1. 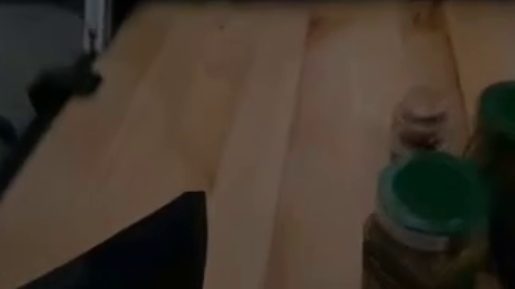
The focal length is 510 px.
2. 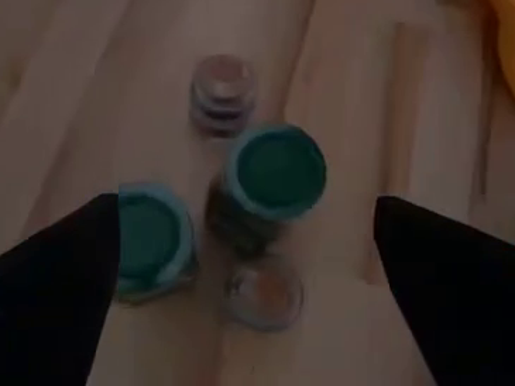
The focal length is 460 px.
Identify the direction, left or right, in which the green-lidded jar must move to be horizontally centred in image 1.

Left.

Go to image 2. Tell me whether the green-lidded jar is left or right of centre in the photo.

Left.

